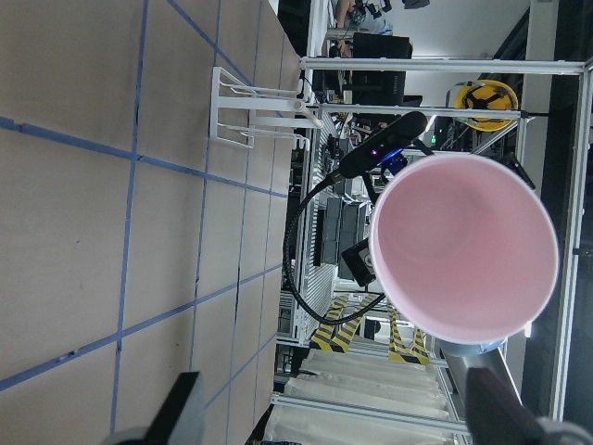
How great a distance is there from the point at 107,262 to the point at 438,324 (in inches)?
17.28

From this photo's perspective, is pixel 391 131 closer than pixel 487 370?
No

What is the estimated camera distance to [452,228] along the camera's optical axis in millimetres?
269

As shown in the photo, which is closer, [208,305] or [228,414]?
[208,305]

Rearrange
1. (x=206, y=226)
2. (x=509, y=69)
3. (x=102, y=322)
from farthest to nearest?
(x=509, y=69)
(x=206, y=226)
(x=102, y=322)

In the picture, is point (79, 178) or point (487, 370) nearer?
point (487, 370)

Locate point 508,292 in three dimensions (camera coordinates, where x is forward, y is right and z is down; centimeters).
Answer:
(23.4, 11.4, 3.7)

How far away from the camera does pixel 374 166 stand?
1.213 feet

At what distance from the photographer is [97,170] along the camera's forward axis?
1.645 feet

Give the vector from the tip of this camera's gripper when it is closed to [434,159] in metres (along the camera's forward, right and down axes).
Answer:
(0.076, 0.062, -0.093)

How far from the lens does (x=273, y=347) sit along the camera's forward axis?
1478 mm

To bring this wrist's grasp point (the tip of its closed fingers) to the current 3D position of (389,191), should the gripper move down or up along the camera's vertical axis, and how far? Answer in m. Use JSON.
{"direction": "up", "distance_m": 0.076}

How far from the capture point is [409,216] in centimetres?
27.2

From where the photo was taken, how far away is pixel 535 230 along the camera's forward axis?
9.14 inches

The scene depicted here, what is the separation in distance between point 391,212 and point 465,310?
0.237 feet

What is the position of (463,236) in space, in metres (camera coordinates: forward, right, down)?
(0.267, 0.102, 0.008)

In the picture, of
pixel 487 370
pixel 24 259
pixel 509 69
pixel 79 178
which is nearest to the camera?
pixel 487 370

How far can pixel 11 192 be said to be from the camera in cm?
38.8

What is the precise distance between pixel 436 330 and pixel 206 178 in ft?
2.128

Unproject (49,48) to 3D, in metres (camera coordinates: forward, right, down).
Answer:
(0.415, -0.242, -0.170)

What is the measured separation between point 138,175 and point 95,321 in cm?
19.7

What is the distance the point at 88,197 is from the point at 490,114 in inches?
77.94

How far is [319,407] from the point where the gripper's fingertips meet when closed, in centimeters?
150.2

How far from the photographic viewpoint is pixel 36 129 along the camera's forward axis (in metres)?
0.409

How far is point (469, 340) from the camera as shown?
8.76 inches

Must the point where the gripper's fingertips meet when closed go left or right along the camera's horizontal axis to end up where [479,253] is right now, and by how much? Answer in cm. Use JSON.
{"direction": "right", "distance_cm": 9.6}

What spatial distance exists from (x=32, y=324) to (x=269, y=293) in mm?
955
